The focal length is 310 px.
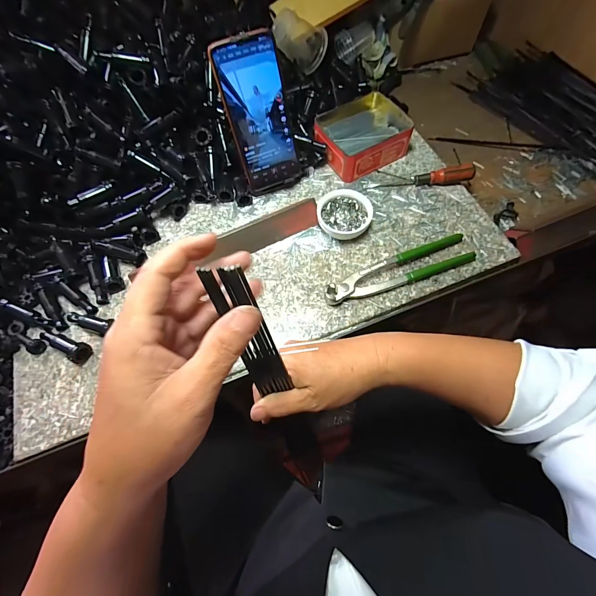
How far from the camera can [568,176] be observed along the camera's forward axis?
49.3 cm

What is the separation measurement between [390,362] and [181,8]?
1.845 feet

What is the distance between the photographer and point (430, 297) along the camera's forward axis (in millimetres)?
384

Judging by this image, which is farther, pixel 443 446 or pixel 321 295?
pixel 443 446

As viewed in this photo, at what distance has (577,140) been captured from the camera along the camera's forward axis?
1.613 feet

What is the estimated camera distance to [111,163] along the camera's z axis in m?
0.420

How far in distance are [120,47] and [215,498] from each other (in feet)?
2.132

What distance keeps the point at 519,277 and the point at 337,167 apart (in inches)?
20.85

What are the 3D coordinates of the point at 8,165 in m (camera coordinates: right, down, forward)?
(-0.364, -0.166, 0.387)

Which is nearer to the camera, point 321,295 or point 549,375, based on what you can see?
point 549,375

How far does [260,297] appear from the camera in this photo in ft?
1.296

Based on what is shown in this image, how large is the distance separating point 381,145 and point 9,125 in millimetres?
508

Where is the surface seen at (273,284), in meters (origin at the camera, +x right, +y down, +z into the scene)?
(-0.032, -0.018, 0.402)

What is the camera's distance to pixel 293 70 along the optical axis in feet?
1.623

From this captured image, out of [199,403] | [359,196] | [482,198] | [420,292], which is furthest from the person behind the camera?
[482,198]

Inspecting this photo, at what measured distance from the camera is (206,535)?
0.413 meters

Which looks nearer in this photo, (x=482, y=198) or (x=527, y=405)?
(x=527, y=405)

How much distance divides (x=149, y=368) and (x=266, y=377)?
0.124 m

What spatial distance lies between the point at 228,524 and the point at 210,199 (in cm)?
45.2

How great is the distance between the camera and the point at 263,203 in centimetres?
46.0

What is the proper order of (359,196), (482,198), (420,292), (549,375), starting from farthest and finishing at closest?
(482,198) → (359,196) → (420,292) → (549,375)

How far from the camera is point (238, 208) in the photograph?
459 mm

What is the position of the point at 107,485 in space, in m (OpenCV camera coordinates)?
(-0.088, 0.087, 0.144)
